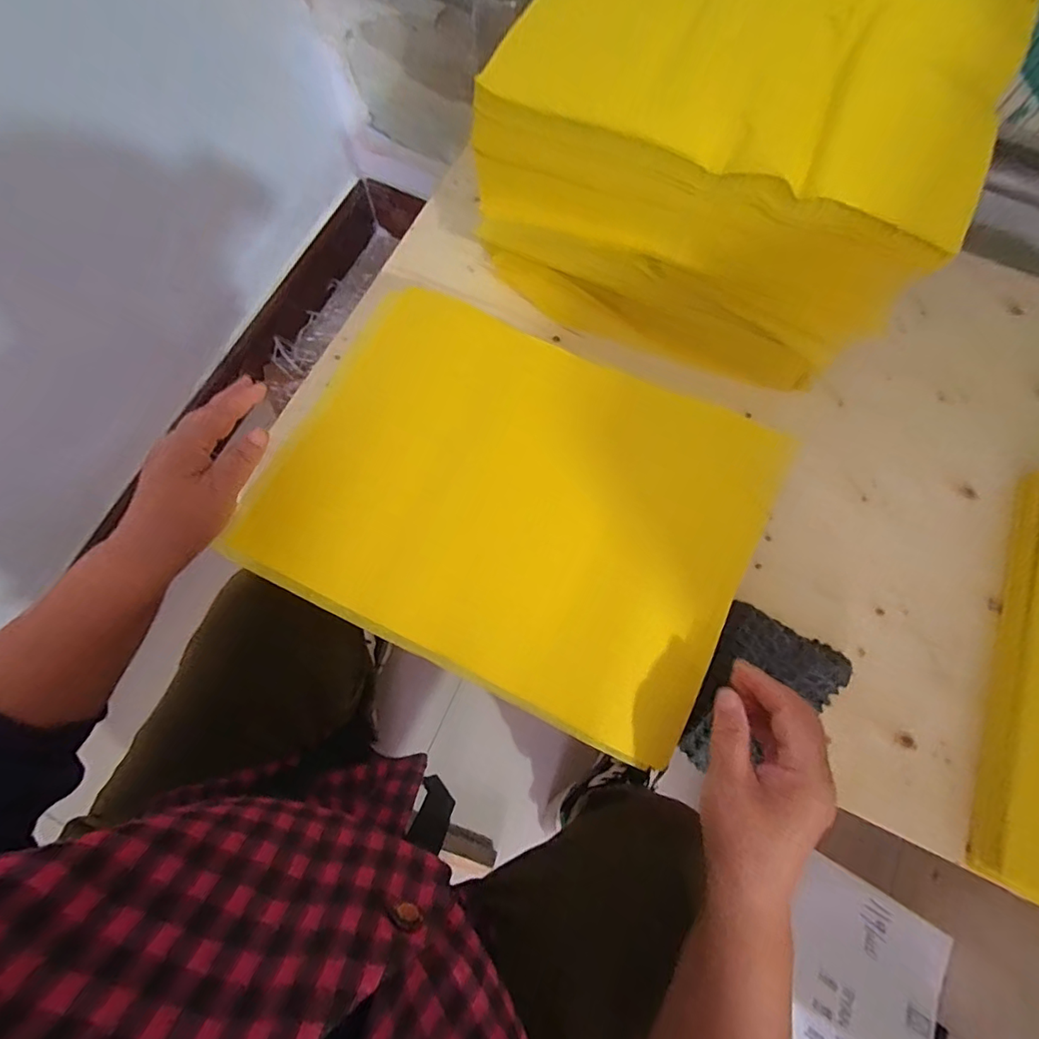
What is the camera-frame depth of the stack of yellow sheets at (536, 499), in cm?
39.5
